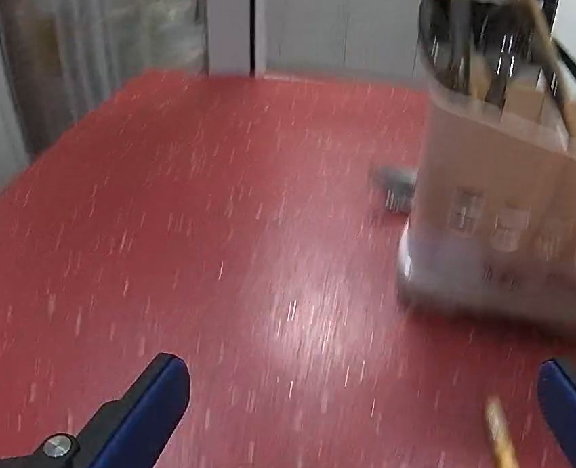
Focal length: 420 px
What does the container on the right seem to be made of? Plastic, it seems
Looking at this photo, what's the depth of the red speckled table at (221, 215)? Roughly 0.319 m.
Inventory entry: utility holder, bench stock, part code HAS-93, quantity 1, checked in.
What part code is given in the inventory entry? HAS-93
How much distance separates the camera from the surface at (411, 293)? Roughly 0.238 m.
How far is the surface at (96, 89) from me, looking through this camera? Roughly 0.695 m.
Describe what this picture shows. A blurry view of a red surface with pale flecks, with a light brownish container holding long items at the right, a thin yellowish stick near the bottom, and dark blue gripper fingers at the lower edges.
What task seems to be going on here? Possibly picking up a thin stick
